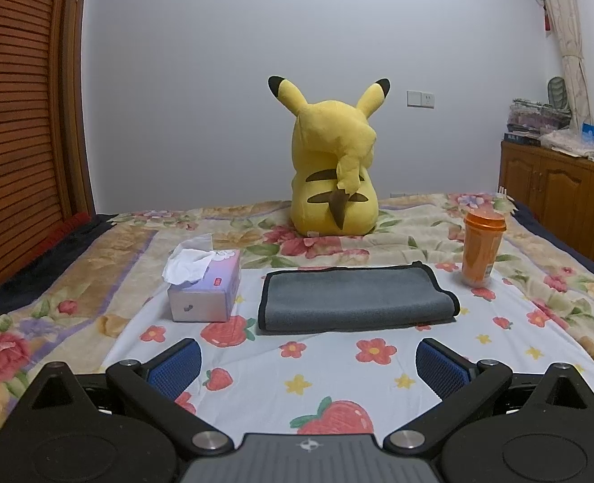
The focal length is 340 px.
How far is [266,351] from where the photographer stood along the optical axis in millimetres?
422

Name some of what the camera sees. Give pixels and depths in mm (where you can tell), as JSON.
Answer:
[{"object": "wooden cabinet", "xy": [587, 218], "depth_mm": 1120}, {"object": "tissue box", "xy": [205, 288], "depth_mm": 473}, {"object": "wooden wardrobe", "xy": [7, 133]}, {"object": "yellow Pikachu plush", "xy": [330, 182], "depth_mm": 839}, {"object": "orange lidded cup", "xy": [481, 250], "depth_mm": 537}]

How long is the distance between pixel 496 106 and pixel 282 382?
6.945 ft

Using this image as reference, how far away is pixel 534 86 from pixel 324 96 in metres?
1.44

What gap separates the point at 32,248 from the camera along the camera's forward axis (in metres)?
0.66

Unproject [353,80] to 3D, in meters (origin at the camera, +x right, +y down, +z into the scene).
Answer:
(0.304, -0.894, 1.685)

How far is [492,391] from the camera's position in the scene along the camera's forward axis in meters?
0.07

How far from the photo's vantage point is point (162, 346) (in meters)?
0.42

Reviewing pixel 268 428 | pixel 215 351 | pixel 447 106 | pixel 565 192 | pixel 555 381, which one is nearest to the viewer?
pixel 555 381

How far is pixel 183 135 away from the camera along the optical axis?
173.3 cm

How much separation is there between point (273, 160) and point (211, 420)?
5.355 ft

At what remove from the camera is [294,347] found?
428mm

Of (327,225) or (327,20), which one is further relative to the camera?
(327,20)

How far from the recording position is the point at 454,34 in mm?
1567

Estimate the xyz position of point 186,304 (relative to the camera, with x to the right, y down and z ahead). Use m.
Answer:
(-0.167, 0.093, 0.477)

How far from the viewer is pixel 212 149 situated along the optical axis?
1772 millimetres

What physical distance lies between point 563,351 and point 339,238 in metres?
0.59

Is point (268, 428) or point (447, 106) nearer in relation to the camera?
point (268, 428)
